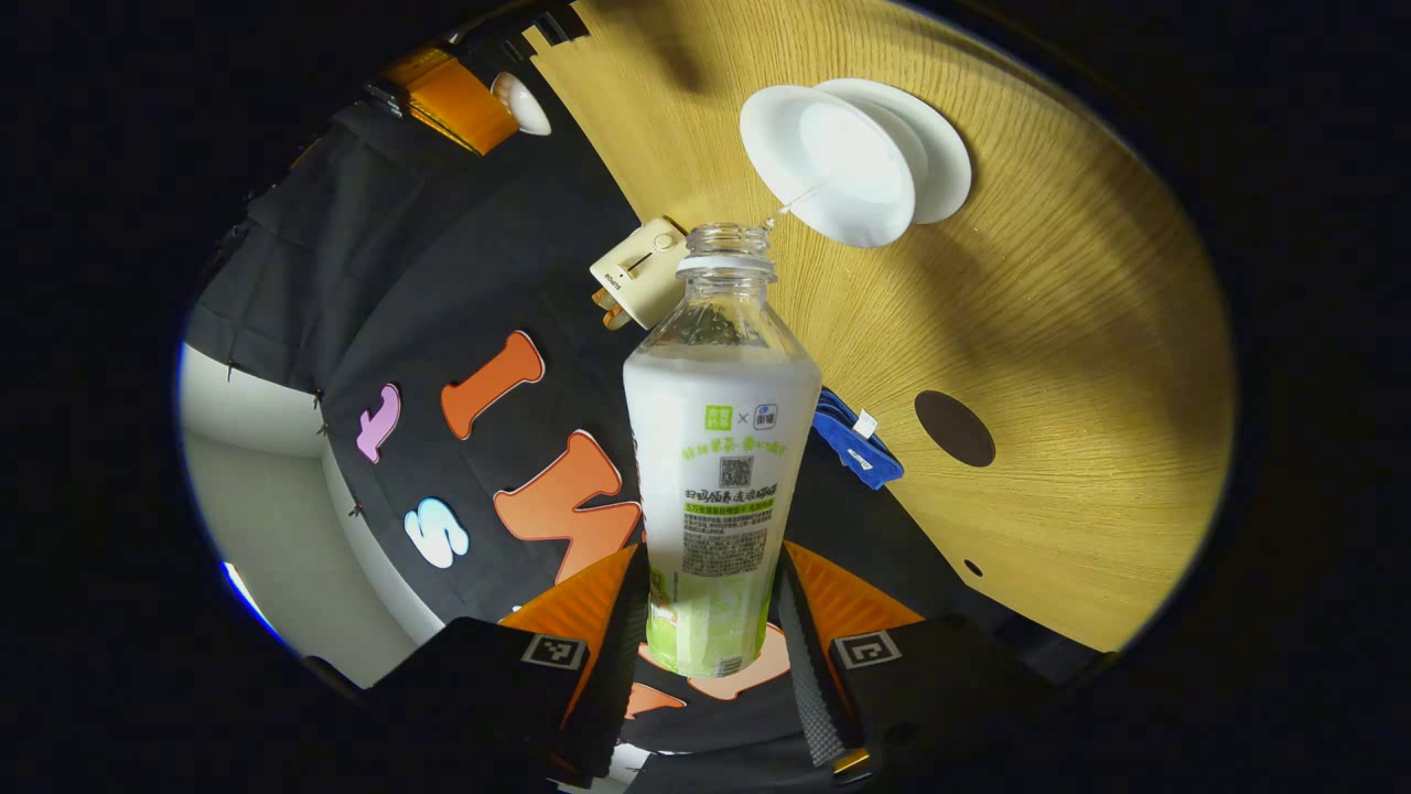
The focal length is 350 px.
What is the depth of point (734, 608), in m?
0.104
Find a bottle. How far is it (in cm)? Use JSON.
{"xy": [722, 378], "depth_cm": 7.8}
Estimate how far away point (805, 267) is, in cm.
34.0
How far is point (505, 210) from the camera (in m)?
0.563
